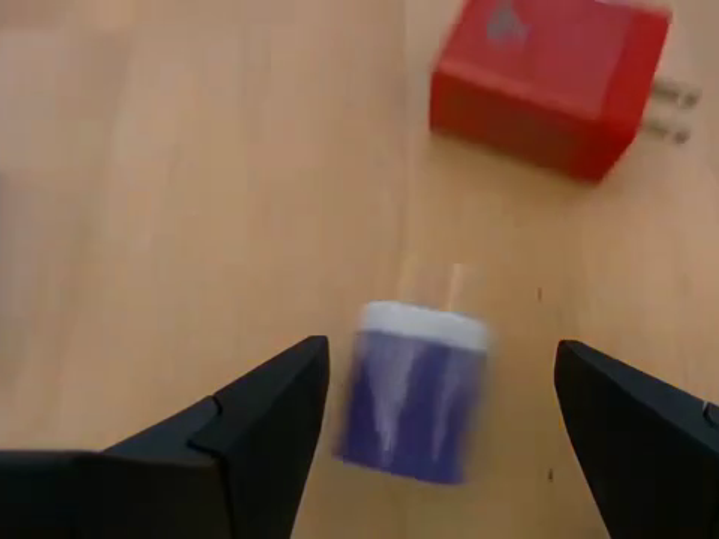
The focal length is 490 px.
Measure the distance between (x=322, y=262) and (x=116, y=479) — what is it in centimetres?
9.8

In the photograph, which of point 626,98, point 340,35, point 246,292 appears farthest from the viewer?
point 340,35

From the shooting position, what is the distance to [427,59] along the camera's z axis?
0.156m

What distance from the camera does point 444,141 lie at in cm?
14.6

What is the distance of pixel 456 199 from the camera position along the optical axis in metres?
0.140

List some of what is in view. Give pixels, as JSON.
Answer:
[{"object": "small purple block", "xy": [411, 393]}]

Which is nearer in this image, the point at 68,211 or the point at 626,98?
the point at 626,98

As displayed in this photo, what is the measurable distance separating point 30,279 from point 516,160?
0.471 ft

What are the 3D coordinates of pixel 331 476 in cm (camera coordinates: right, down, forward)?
(-0.7, 5.1, 12.0)

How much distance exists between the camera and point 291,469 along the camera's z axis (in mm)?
83

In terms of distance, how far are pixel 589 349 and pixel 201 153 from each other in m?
0.121

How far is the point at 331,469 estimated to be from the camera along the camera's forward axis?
12.0 centimetres

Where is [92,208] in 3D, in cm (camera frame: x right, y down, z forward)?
(-7.8, -1.8, 14.8)

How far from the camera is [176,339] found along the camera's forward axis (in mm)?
134

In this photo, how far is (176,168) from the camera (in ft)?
0.493

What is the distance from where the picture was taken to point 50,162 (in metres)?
0.154

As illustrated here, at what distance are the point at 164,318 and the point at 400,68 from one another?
10.4cm

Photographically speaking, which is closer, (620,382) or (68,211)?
(620,382)
